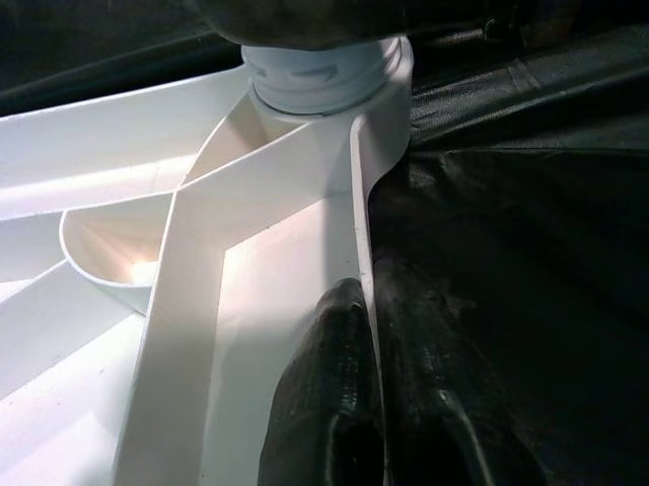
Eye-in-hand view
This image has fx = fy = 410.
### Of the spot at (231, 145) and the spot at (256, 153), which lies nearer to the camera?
the spot at (256, 153)

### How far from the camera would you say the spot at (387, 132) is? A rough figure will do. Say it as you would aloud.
fifteen centimetres

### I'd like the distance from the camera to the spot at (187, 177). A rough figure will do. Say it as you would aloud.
fifteen centimetres

